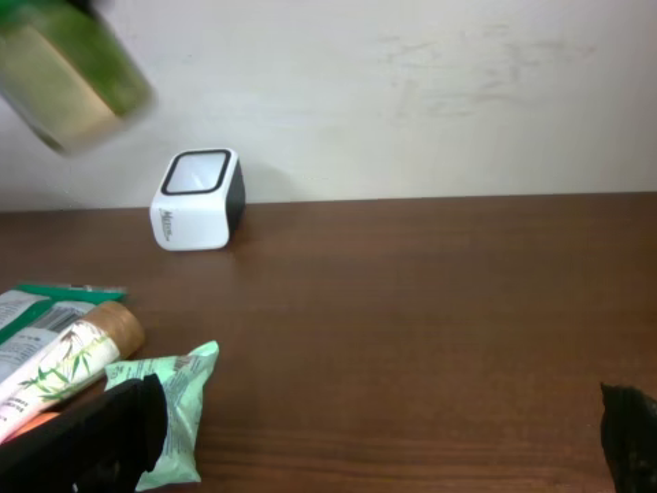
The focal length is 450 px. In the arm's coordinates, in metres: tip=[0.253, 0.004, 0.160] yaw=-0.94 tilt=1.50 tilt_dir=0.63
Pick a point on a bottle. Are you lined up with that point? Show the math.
Bottle: at (58, 69)
Where the gripper would land if it went straight down: below the image
Gap right in the image ≈ -0.151 m
Gap up in the image ≈ 0.164 m
Image right, in the arm's axes = (cos(yaw), sin(yaw)) = (cos(-0.94), sin(-0.94)) = (0.590, -0.808)
Image up, in the arm's axes = (-sin(yaw), cos(yaw)) = (0.808, 0.590)
Move = gap right × image right + gap up × image up = -0.151 × (0.590, -0.808) + 0.164 × (0.808, 0.590) = (0.043, 0.219) m
Goal = tip + move = (0.253, 0.004) + (0.043, 0.219) = (0.296, 0.223) m
Length of the move = √(0.043² + 0.219²) = 0.223 m
Lined up (within 0.02 m)? 0.223 ≥ 0.02, so no
